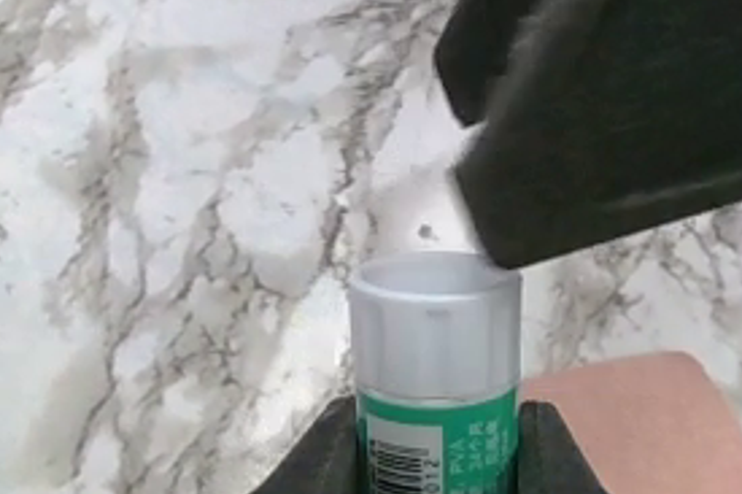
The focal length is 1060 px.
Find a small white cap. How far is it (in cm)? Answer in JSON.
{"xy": [435, 314], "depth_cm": 11.4}
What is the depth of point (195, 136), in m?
0.441
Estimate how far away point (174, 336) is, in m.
0.399
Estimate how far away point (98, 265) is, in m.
0.404
